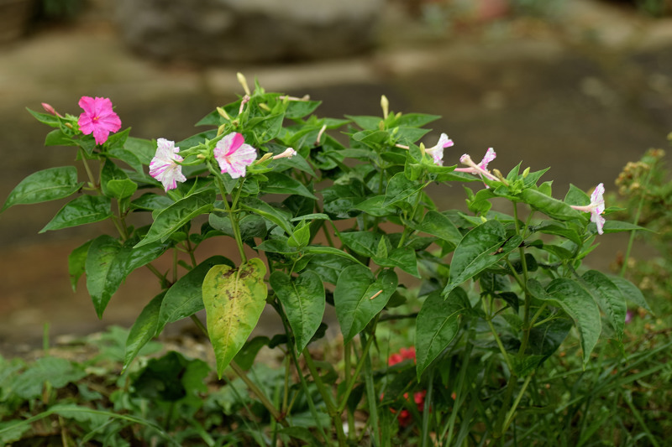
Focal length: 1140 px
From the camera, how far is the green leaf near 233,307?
681 millimeters
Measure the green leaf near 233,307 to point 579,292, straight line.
209 millimeters
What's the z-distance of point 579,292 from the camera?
689 millimeters
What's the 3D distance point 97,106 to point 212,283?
139 millimeters
